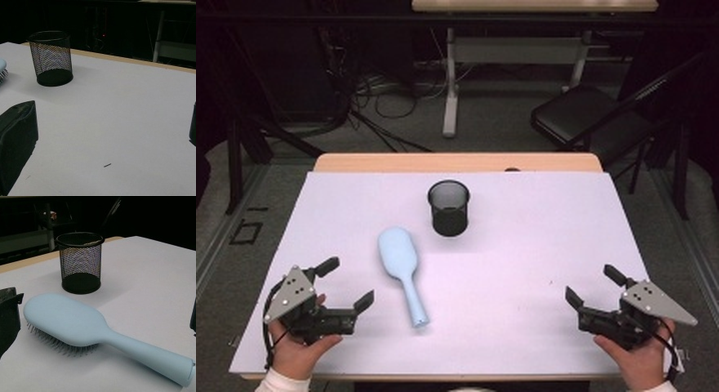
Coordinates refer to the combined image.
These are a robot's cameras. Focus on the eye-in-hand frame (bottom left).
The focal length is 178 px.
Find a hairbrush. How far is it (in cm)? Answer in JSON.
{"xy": [84, 327], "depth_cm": 22.2}
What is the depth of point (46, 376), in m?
0.204
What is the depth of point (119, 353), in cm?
23.3
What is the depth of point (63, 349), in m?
0.237
